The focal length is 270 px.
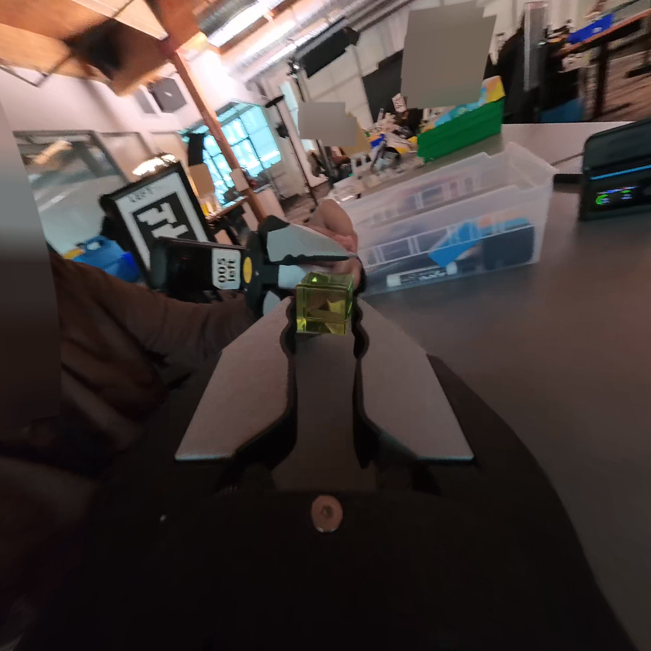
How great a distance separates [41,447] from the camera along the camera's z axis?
1.009 feet

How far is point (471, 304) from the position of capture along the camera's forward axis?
316 millimetres

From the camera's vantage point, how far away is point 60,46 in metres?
3.618

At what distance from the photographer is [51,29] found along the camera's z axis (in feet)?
11.186

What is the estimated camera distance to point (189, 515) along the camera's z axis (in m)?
0.049

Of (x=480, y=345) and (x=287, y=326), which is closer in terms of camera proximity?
(x=287, y=326)

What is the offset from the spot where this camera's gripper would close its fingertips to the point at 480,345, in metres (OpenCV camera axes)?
(0.150, 0.033, 0.111)

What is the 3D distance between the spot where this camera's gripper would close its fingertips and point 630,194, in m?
0.411

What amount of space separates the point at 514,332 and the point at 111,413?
0.500 m

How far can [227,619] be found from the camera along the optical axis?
0.126ft

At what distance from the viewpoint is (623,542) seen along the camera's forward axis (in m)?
0.134

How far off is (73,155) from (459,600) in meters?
5.508

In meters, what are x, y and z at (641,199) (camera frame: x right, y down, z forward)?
(0.362, -0.144, 0.313)

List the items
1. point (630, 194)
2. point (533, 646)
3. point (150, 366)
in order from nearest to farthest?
point (533, 646) < point (630, 194) < point (150, 366)

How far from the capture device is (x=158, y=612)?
3.9 centimetres

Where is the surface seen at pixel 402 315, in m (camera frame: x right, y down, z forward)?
(0.099, -0.012, 0.352)

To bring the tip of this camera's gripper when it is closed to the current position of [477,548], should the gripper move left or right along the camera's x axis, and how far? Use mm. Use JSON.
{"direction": "right", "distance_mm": 26}

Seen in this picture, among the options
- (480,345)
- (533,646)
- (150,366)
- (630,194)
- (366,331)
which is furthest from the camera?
(150,366)

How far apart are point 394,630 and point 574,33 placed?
4.822m

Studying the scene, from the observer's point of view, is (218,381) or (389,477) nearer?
(389,477)

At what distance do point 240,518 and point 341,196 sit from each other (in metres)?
1.346

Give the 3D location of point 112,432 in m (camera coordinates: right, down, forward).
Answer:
(-0.288, 0.145, 0.368)

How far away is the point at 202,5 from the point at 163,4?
0.547 metres

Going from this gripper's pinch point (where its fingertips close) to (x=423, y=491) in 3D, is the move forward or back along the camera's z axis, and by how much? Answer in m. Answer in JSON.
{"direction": "back", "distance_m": 0.089}

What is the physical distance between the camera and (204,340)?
46.6 centimetres

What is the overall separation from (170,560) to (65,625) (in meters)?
0.015

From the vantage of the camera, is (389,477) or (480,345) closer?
(389,477)
